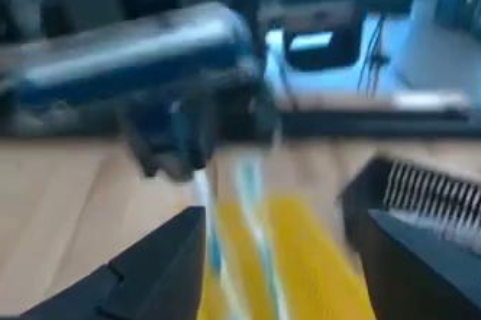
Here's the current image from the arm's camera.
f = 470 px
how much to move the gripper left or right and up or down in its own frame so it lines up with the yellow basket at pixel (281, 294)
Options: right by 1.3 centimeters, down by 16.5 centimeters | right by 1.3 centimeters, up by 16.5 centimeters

right by 1.3 centimeters, down by 16.5 centimeters

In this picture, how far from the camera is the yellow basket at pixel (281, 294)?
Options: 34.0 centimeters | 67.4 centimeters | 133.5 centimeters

34.0 centimeters

